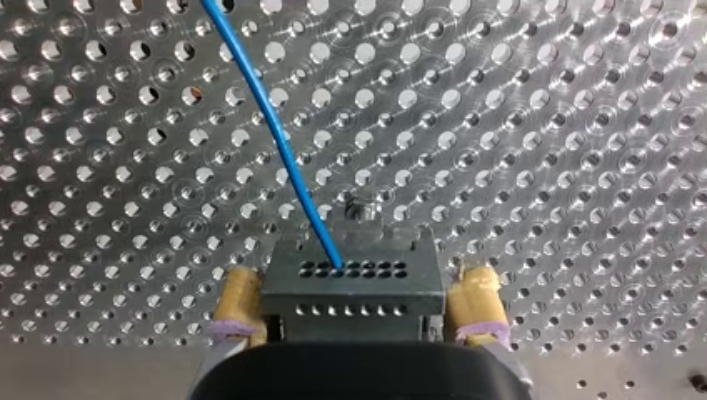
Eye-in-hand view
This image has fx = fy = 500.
For this image, determine the depth of the spot at (484, 264). Roughly is fine.
Answer:
Depth: 0.27 metres.
What's the distance between the spot at (599, 230) and the spot at (109, 242)? Roughly is fine.
Answer:
Best guess: 0.26 metres.
How far apart, point to point, are the spot at (484, 264) and the spot at (164, 44)? Roughly is fine.
Answer:
0.19 metres
Need to know the nearer one: the spot at (164, 44) or the spot at (50, 295).
Answer:
That would be the spot at (164, 44).
How much distance separates the camera from the spot at (599, 230)? Roughly is fine.
Answer:
Close to 0.26 metres.
Which one's nearer, the spot at (109, 242) or the spot at (437, 120)?
Answer:
The spot at (437, 120), by the look of it.
